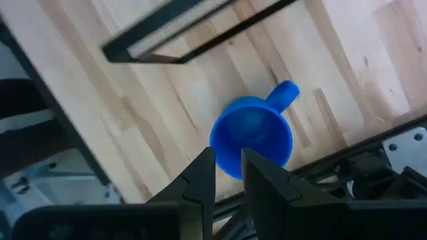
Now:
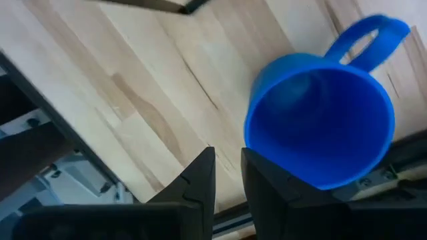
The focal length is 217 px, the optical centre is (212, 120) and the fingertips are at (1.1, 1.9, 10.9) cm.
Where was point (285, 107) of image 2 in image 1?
[242, 130]
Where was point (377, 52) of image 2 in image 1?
[286, 101]
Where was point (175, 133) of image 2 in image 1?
[162, 144]
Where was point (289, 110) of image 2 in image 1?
[244, 132]
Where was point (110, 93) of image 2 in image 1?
[117, 110]
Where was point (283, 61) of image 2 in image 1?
[241, 100]
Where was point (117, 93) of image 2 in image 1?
[122, 111]
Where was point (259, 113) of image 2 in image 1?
[222, 132]
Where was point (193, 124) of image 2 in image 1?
[176, 138]
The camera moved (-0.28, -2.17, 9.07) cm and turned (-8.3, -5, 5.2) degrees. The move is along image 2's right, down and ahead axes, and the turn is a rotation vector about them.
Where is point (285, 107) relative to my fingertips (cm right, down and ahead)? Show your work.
Same point in image 1: (242, 130)
Lens distortion: small
Corrected for the turn = (242, 130) rotated by (8.3, 5, -5.2) degrees = (261, 95)
Disparity in x = 261 − 285 = -24 px
Pixels from centre = 261 − 212 = 49 px
Depth = (focal length × move right − pixels from centre × move ahead) / disparity = (217 × (-0.28) − 49 × 9.07) / (-24) = (-60.76 − 444.43) / (-24) = -505.19 / (-24) = 21.0 cm
Right of the camera = (x − centre x) × depth / focal length = (285 − 212) × 21.0 / 217 = 7.1 cm
Down from the camera = (y − centre y) × depth / focal length = (107 − 120) × 21.0 / 217 = -1.3 cm
From the fingertips = (right, down, depth) − fingertips = (7.1, -1.3, 21.0) − (1.1, 1.9, 10.9) = (6.0, -3.2, 10.1) cm
If I closed now, would that point be between the fingertips? no
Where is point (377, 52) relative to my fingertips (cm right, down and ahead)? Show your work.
Same point in image 1: (286, 101)
Lens distortion: small
Corrected for the turn = (286, 101) rotated by (8.3, 5, -5.2) degrees = (306, 59)
Disparity in x = 306 − 377 = -71 px
Pixels from centre = 306 − 212 = 94 px
Depth = (focal length × move right − pixels from centre × move ahead) / disparity = (217 × (-0.28) − 94 × 9.07) / (-71) = (-60.76 − 852.58) / (-71) = -913.34 / (-71) = 12.9 cm
Right of the camera ≈ 10.0 cm
Down from the camera ≈ -4.1 cm
From the fingertips = (right, down, depth) − fingertips = (10.0, -4.1, 12.9) − (1.1, 1.9, 10.9) = (8.9, -6.0, 2.0) cm
If I closed now, would that point be between the fingertips? no
